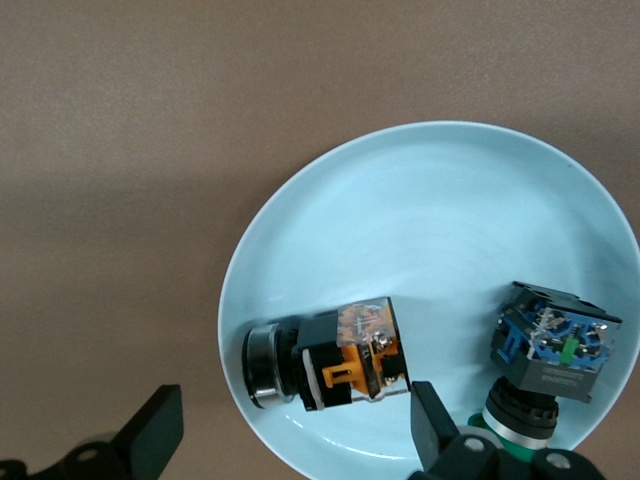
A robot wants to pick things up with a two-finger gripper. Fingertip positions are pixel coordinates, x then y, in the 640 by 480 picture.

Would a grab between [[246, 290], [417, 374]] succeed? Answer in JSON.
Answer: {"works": true}

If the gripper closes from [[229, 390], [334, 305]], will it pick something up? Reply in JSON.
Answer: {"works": false, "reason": "finger_hits_object"}

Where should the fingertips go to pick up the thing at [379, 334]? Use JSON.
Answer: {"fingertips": [[282, 276], [363, 406]]}

